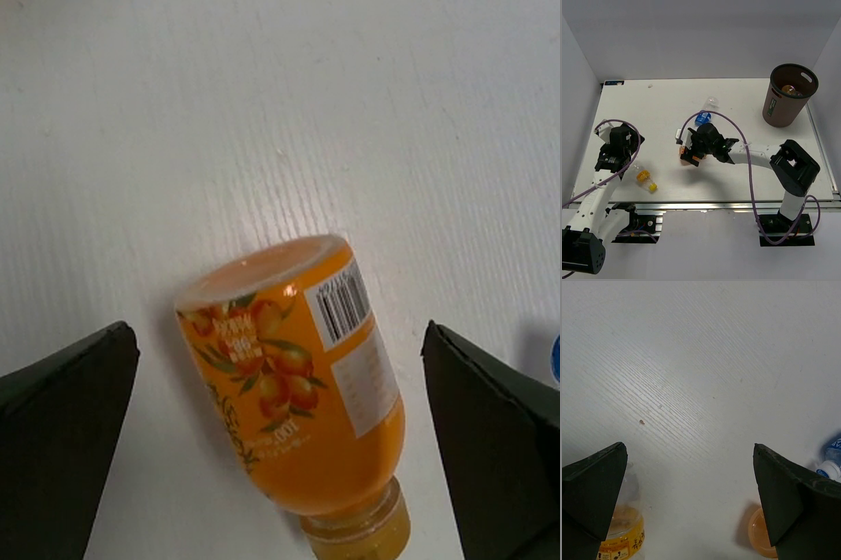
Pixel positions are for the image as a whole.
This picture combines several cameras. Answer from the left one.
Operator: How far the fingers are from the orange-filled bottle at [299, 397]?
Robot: The gap is 1.9 cm.
